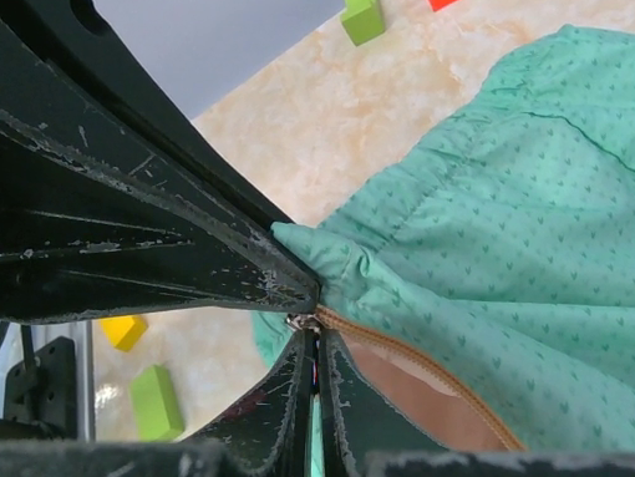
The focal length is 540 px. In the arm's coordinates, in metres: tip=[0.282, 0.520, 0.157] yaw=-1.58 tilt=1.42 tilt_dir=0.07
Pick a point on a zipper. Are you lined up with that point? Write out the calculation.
Zipper: at (323, 318)
Spot straight below the gripper: (318, 340)
Offset right in the image ≈ 0.008 m
Offset up in the image ≈ 0.001 m
Image right, in the arm's axes = (cos(yaw), sin(yaw)) = (cos(-1.58), sin(-1.58)) = (-0.009, -1.000)
Image up, in the arm's axes = (-sin(yaw), cos(yaw)) = (1.000, -0.009)
Move = offset right × image right + offset up × image up = 0.008 × (-0.009, -1.000) + 0.001 × (1.000, -0.009) = (0.001, -0.008) m
Target = tip + move = (0.282, 0.520) + (0.001, -0.008) = (0.283, 0.512) m
Length of the move = √(0.001² + (-0.008)²) = 0.008 m
Lined up (within 0.02 m)? 0.008 < 0.02, so yes
